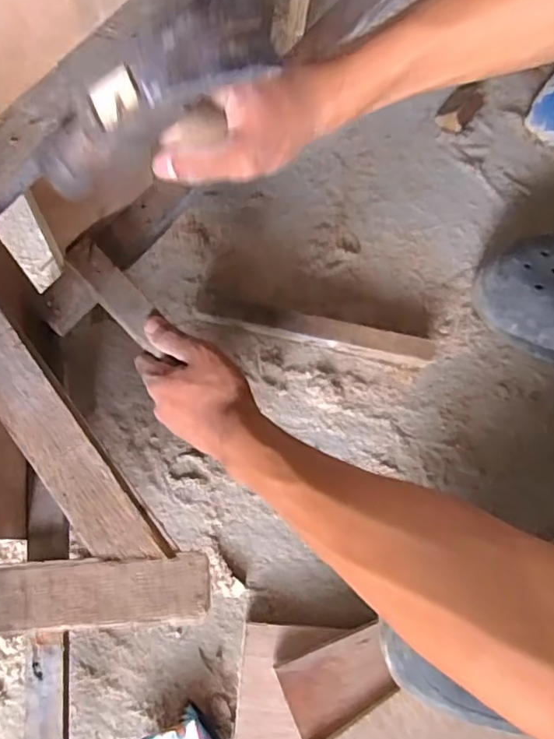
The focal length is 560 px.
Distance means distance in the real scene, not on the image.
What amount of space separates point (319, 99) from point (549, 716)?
34.8 centimetres

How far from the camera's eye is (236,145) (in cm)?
36.3

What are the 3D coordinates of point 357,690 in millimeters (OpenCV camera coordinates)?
(63, 279, 463)

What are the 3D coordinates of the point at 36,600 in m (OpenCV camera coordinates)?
(-0.116, 0.111, 0.240)

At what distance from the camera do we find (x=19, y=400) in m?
0.266

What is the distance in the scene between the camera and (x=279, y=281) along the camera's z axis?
596 mm

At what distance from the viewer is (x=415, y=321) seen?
24.02 inches

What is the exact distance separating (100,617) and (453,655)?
15.9cm

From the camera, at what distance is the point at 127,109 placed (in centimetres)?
27.4

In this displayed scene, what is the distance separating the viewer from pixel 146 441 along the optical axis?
1.743 ft

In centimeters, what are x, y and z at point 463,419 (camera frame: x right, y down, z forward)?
(17.5, 5.8, 58.5)

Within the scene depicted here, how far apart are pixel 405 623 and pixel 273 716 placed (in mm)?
271

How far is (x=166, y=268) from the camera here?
595mm

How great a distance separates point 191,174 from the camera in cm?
36.3

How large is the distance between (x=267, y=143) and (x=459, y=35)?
125 millimetres

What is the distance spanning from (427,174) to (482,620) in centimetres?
52.9

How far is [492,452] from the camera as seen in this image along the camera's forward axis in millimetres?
580
